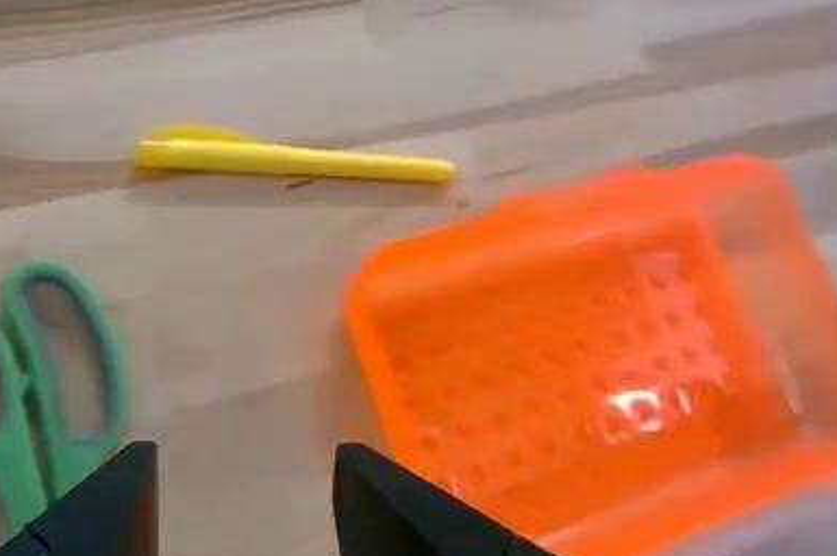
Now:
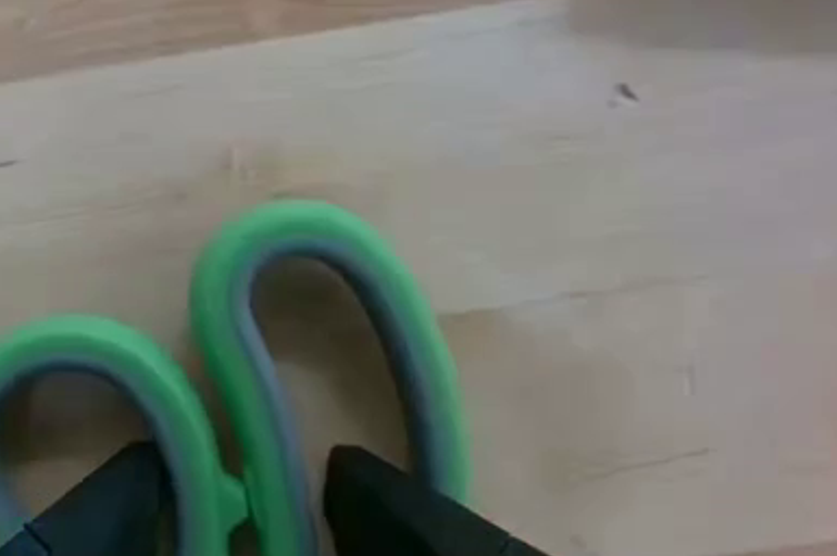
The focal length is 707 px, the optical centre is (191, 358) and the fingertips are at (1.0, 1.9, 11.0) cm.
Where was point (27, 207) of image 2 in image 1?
out of view
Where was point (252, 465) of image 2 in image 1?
[31, 367]
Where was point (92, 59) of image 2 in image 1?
out of view
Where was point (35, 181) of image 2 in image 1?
out of view
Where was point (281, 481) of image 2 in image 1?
[43, 373]
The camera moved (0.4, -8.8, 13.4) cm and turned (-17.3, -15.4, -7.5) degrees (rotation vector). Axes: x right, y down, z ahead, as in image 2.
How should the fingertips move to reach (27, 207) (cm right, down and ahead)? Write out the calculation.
In image 1: out of view, so can't triangulate
Depth by eye ~ 10.4 cm
Right of the camera = (x - centre x) * depth / focal length = (27 - 191) * 10.4 / 707 = -2.4 cm
Down from the camera = (y - centre y) * depth / focal length = (207 - 358) * 10.4 / 707 = -2.2 cm
From the fingertips = (right, down, depth) - fingertips = (-2.4, -2.2, 10.4) - (1.0, 1.9, 11.0) = (-3.4, -4.1, -0.6) cm
Between the fingers? no
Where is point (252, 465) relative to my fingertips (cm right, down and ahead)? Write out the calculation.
In image 1: (31, 367)
Lens distortion: small
With the camera's turn undone = (31, 367) rotated by (17.3, 15.4, 7.5) degrees = (236, 140)
Parallax in y = 140 - 465 = -325 px
Pixels from centre = 140 - 358 = -218 px
Depth = (focal length * move down - pixels from centre * move ahead) / parallax = (707 * (-8.8) - (-218) * 13.4) / (-325) = (-6221.6 - (-2921.2)) / (-325) = -3300.4 / (-325) = 10.2 cm
Right of the camera = (x - centre x) * depth / focal length = (252 - 191) * 10.2 / 707 = 0.9 cm
Down from the camera = (y - centre y) * depth / focal length = (465 - 358) * 10.2 / 707 = 1.5 cm
From the fingertips = (right, down, depth) - fingertips = (0.9, 1.5, 10.2) - (1.0, 1.9, 11.0) = (-0.1, -0.4, -0.8) cm
Between the fingers? yes
